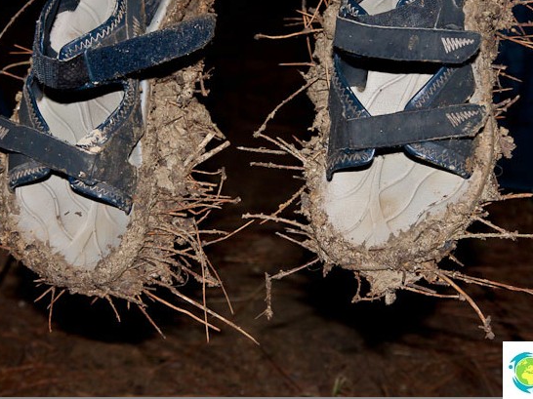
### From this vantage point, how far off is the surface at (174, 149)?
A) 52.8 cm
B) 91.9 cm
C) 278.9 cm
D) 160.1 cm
B)

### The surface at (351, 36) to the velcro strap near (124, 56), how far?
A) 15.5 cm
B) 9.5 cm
A)

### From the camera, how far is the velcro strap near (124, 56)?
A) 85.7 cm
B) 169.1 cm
A)

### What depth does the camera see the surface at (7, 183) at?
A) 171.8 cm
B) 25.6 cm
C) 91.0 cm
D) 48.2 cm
C)

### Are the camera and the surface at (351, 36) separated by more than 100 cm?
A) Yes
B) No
B)

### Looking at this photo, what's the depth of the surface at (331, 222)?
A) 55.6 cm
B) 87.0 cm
B)

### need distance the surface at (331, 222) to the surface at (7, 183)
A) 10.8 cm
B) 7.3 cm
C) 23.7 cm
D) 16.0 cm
C)

